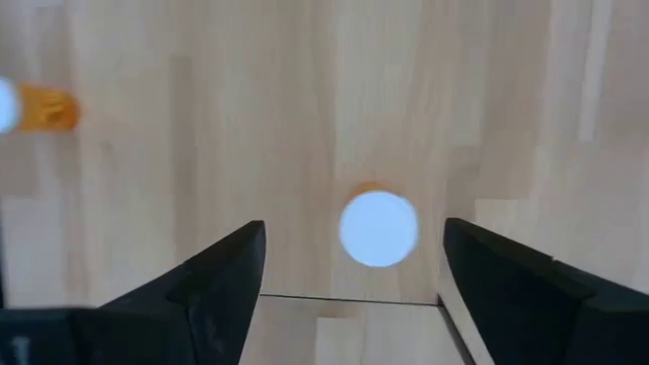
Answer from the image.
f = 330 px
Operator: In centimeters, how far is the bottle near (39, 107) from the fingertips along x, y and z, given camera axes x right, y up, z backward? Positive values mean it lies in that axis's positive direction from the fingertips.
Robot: (-24.9, 8.0, -16.3)
